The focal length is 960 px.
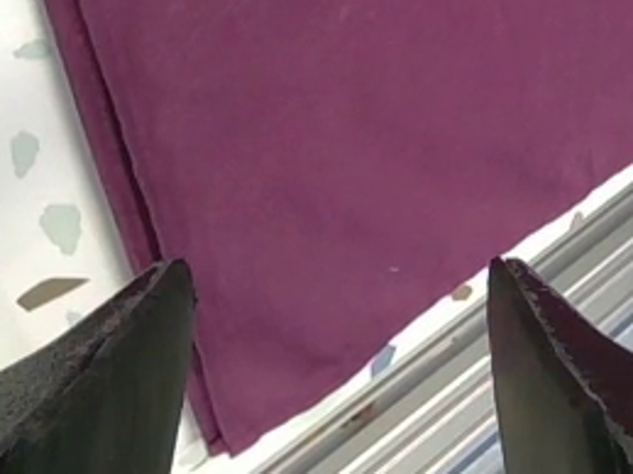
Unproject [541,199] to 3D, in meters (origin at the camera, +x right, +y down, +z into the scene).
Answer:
(0.090, -0.015, 0.379)

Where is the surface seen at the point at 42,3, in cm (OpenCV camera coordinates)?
(-6.0, -5.2, 21.0)

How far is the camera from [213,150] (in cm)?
25.9

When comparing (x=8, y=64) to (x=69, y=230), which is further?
(x=69, y=230)

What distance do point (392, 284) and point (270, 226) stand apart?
0.072m

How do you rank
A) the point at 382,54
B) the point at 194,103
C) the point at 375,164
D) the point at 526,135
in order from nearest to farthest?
the point at 194,103 < the point at 382,54 < the point at 375,164 < the point at 526,135

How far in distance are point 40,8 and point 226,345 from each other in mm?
126

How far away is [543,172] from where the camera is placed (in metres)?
0.371

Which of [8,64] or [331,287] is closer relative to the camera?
[8,64]

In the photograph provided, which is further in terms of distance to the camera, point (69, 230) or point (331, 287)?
point (331, 287)

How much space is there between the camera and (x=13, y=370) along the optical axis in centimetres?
10.4

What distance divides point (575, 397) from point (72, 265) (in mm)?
187

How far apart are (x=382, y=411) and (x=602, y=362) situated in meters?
0.310

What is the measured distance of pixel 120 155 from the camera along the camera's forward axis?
0.239m

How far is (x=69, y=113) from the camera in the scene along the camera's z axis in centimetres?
23.0

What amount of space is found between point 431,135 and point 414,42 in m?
0.039

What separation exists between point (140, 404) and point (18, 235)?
0.136 m

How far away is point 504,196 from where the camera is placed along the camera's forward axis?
362mm

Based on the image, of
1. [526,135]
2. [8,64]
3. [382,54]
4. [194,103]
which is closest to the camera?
[8,64]

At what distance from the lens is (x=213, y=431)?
0.318 metres

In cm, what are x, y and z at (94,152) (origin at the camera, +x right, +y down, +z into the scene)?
(-5.4, -2.1, 23.5)

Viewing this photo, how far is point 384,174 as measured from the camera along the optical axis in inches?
12.21

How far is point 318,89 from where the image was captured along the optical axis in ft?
0.890
